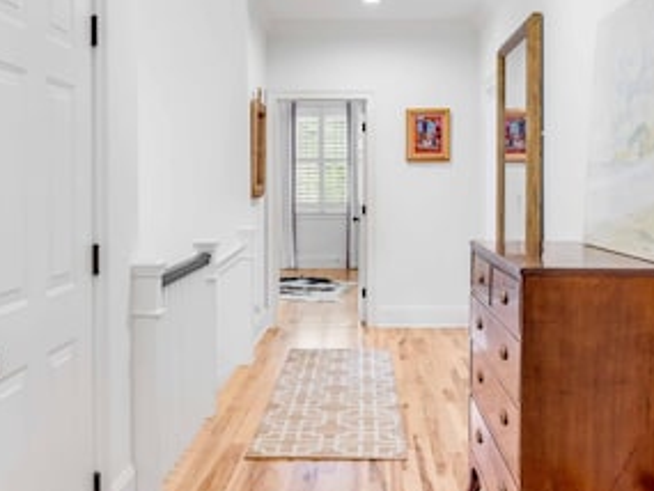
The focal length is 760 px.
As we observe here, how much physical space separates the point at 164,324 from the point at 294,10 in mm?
3403

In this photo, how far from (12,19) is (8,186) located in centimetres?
41

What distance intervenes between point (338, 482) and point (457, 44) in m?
3.86

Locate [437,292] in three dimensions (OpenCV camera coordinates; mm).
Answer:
(870, 356, 5964)

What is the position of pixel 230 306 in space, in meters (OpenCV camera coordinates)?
(-0.57, 0.35, 4.63)

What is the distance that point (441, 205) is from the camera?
592 cm

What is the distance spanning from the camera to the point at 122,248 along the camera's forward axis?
8.40ft

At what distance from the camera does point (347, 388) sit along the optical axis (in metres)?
4.28

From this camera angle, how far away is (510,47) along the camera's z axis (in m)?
4.05

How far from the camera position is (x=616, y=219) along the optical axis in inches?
91.4

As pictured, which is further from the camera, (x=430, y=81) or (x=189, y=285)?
(x=430, y=81)

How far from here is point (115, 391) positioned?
2.56 meters

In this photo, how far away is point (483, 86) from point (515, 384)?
3.91 metres

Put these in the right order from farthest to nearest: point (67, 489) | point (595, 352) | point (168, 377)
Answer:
point (168, 377) > point (67, 489) > point (595, 352)

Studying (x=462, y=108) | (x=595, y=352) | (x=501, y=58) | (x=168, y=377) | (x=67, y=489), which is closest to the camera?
(x=595, y=352)

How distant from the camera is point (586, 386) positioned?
75.0 inches

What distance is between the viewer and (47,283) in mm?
2049

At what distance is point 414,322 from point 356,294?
66.6 inches

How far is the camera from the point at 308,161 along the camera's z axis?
30.8 ft

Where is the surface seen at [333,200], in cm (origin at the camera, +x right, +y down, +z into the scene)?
(10, -58, 943)

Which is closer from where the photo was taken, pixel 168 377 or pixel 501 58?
pixel 168 377

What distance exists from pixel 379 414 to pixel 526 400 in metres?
1.97

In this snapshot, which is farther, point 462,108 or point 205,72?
point 462,108
